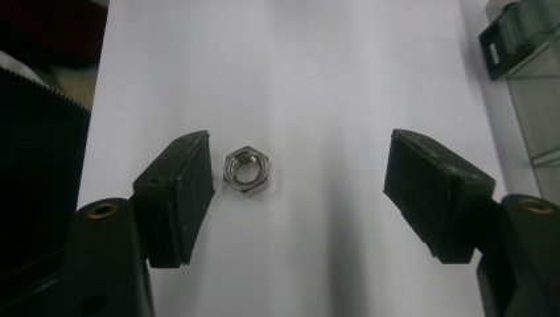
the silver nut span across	0.020 metres.
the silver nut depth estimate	0.137 metres.
